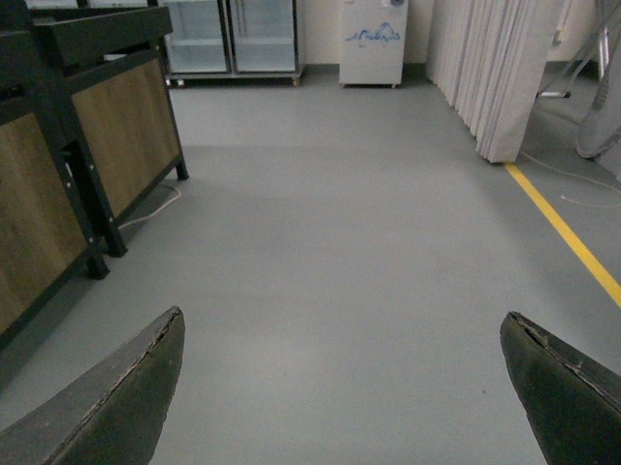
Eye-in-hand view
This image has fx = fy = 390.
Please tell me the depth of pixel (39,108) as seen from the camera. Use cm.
Depth: 100.8cm.
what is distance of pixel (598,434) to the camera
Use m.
About 0.071m.
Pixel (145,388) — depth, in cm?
Its depth is about 7.9cm.
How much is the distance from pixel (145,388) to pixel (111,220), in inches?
That's roughly 53.7in.
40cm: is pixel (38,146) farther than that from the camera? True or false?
true
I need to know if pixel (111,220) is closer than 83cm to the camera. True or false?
false
